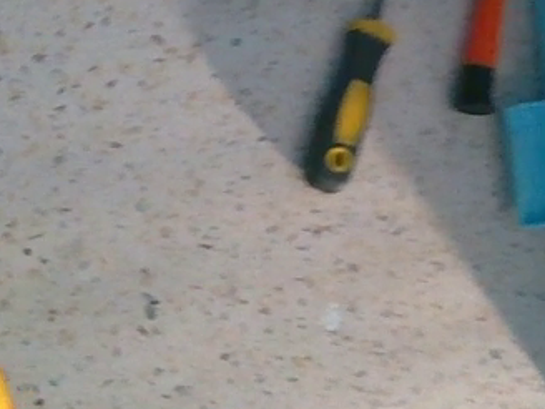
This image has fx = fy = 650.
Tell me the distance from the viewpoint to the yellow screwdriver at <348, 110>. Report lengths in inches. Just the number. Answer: 8.4
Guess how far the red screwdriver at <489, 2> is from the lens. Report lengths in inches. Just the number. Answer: 9.2
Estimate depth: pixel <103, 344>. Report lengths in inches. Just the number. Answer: 8.2
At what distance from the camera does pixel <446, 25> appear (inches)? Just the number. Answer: 9.4
